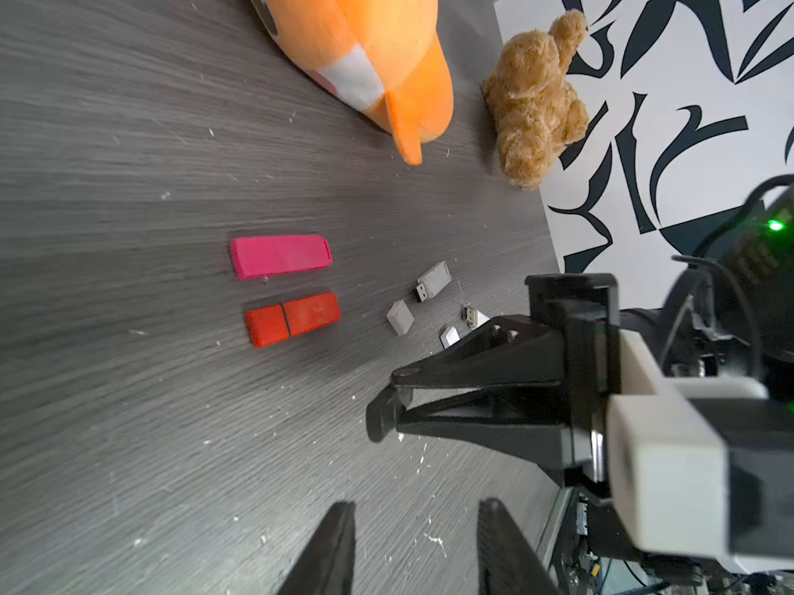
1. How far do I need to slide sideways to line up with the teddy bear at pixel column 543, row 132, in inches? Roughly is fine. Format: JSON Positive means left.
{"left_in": -6}
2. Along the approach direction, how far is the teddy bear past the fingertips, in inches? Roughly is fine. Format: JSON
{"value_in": 16}
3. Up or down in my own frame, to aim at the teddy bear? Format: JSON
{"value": "up"}
